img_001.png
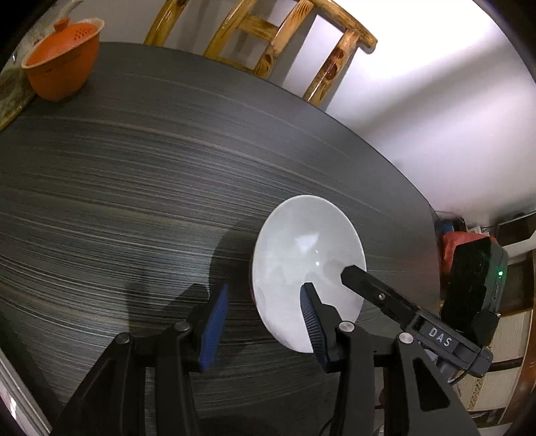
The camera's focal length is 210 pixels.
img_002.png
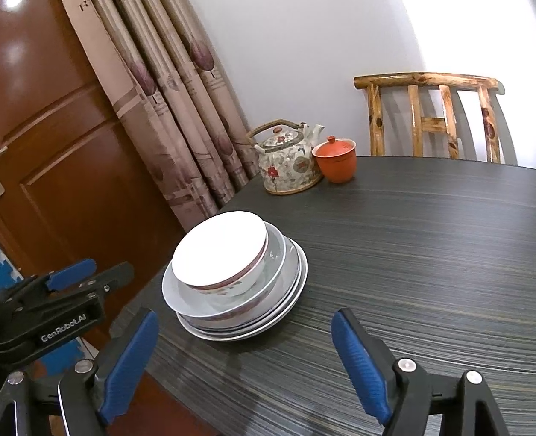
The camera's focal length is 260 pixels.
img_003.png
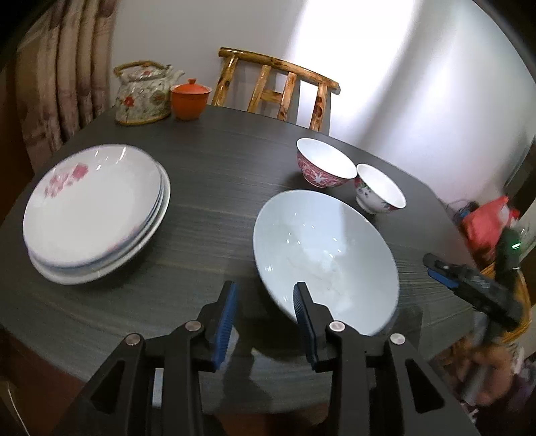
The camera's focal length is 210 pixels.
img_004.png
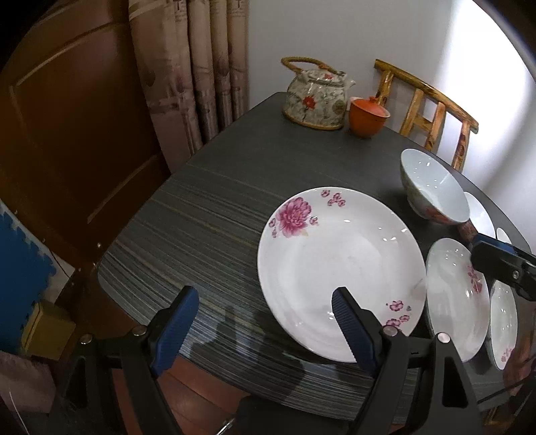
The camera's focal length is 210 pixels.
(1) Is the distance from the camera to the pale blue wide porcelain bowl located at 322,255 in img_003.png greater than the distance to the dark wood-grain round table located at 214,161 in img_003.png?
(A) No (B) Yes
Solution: (A) No
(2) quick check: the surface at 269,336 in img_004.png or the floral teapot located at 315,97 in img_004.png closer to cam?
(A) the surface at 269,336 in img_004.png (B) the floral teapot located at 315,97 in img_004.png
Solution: (A) the surface at 269,336 in img_004.png
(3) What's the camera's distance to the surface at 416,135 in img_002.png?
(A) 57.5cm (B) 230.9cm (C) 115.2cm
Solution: (A) 57.5cm
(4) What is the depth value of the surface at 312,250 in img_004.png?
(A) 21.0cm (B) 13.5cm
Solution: (A) 21.0cm
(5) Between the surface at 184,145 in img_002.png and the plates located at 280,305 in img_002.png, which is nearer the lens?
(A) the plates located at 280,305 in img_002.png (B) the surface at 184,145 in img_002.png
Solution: (A) the plates located at 280,305 in img_002.png
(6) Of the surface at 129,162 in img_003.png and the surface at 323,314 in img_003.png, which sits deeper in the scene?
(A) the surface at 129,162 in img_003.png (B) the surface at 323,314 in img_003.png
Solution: (A) the surface at 129,162 in img_003.png
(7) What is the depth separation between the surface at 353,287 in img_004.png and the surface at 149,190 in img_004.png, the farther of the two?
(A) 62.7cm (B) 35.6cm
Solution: (A) 62.7cm
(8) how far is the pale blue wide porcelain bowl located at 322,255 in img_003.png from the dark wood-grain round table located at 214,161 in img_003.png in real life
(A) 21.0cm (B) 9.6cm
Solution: (A) 21.0cm
